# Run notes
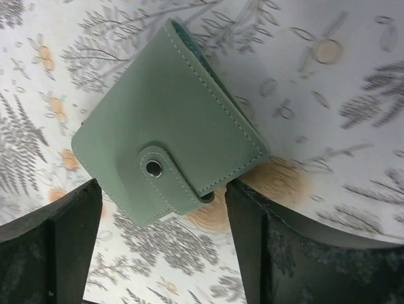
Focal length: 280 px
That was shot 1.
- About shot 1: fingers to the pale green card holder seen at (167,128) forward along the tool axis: 10 mm
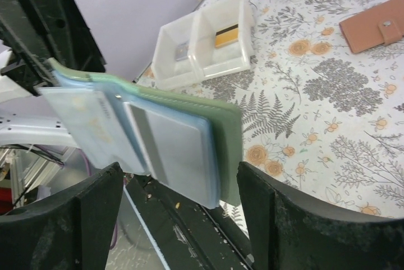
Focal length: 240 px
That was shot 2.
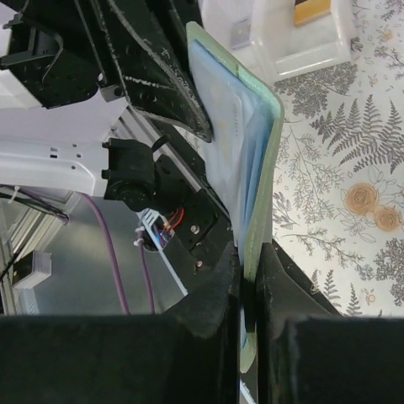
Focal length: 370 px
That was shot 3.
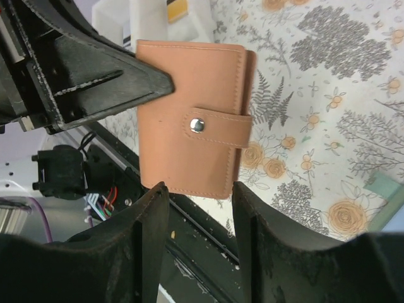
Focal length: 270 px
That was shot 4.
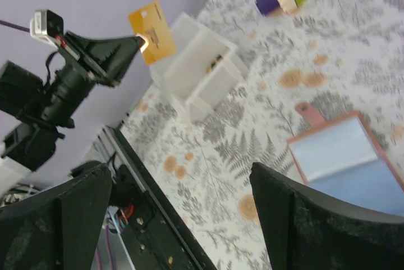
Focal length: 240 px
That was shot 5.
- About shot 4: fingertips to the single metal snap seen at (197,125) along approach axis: 49 mm
